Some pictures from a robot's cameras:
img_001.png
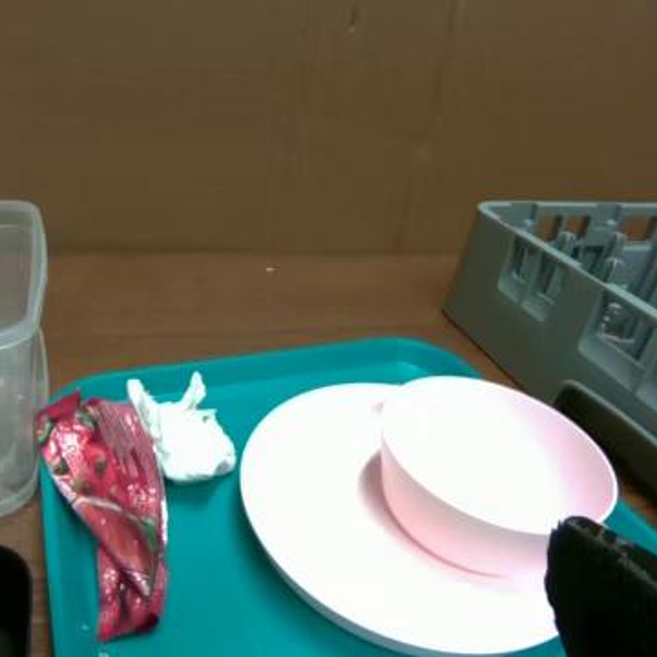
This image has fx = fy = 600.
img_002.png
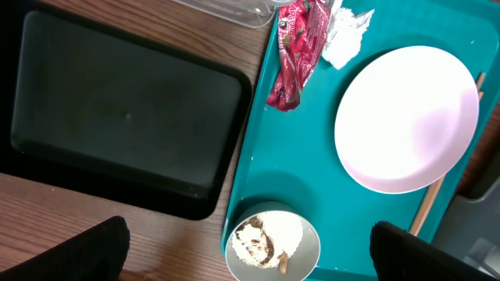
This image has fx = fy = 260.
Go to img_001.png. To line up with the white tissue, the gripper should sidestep left.
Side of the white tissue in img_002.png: right.
